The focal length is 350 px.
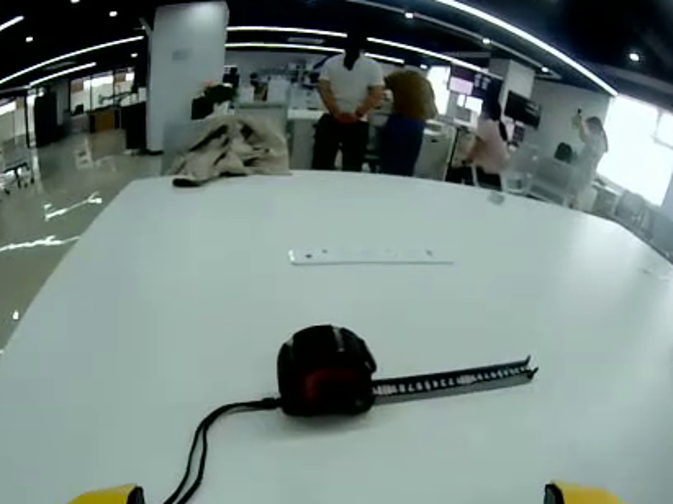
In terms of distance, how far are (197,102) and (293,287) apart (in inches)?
189.63

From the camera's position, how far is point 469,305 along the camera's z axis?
506 mm

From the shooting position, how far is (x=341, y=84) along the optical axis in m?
2.452

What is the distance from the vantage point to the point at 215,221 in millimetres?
688

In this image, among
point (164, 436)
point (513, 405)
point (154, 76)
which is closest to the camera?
point (164, 436)

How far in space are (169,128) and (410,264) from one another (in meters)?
1.034

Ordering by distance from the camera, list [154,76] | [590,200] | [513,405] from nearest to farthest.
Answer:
[513,405]
[590,200]
[154,76]

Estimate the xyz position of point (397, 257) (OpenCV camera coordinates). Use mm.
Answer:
(107, 9, 618)

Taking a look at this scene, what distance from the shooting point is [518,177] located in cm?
297.3

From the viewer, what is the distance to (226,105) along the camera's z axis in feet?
10.547

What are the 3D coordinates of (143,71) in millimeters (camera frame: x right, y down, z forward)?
(-3215, -3213, 4645)

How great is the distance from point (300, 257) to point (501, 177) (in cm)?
284.6

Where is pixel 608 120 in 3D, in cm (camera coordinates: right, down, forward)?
(440.9, -253.6, 425.5)

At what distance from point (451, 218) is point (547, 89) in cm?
689.1

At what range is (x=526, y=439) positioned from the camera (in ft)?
0.947

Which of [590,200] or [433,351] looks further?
[590,200]

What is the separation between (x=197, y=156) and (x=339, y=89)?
1.754 metres

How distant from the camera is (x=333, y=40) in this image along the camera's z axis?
5641 millimetres

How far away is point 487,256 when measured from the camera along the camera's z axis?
27.20 inches

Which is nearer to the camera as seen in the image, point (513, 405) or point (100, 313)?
point (513, 405)

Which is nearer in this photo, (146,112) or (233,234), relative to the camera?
(233,234)

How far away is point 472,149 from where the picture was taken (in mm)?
2990

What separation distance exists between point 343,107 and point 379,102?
27.6cm
